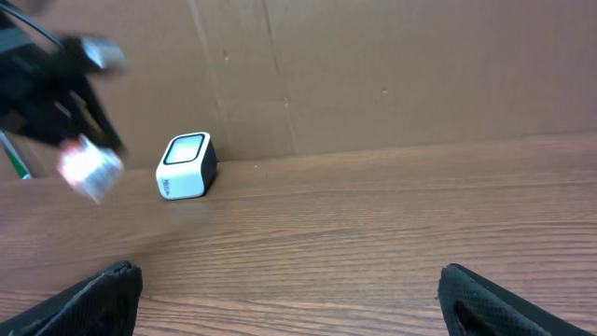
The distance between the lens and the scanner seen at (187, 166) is fifty-five centimetres.
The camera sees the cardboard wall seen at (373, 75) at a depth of fifty-five centimetres.
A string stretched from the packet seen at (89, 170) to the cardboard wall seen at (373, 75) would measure forty-seven centimetres.
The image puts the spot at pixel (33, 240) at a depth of fifty-three centimetres.
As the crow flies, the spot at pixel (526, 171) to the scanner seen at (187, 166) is fifty-five centimetres.
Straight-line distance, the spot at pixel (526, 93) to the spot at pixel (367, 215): thirty-seven centimetres.
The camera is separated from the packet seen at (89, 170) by twenty-nine centimetres.
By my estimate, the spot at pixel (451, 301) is nine centimetres from the camera.
